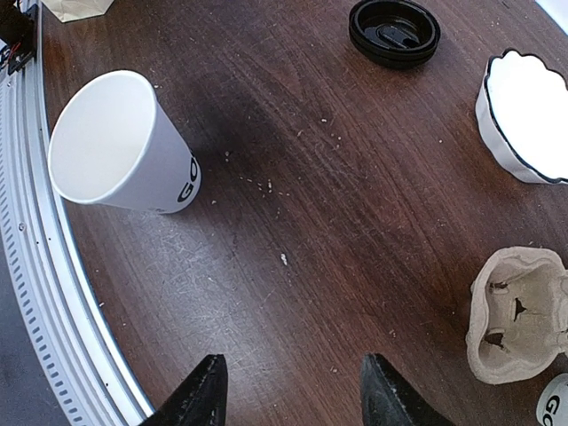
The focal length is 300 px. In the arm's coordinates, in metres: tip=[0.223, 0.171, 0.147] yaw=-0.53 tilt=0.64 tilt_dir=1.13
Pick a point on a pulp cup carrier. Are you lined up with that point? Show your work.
Pulp cup carrier: at (519, 315)
Where the gripper would land if lowered vertically: (305, 318)
Offset right in the image ~ 0.195 m
Offset up in the image ~ -0.018 m
Image right, in the arm's axes = (cos(yaw), sin(yaw)) = (cos(-0.53), sin(-0.53)) = (0.863, -0.506)
Image up, in the arm's axes = (-sin(yaw), cos(yaw)) = (0.506, 0.863)
Move = offset right * image right + offset up * image up = 0.195 * (0.863, -0.506) + (-0.018) * (0.506, 0.863) = (0.159, -0.114) m
Goal = tip + move = (0.223, 0.171) + (0.159, -0.114) = (0.382, 0.057) m
Length of the move = sqrt(0.159**2 + (-0.114)**2) = 0.196 m
Lined up (within 0.02 m)? 0.196 >= 0.02, so no
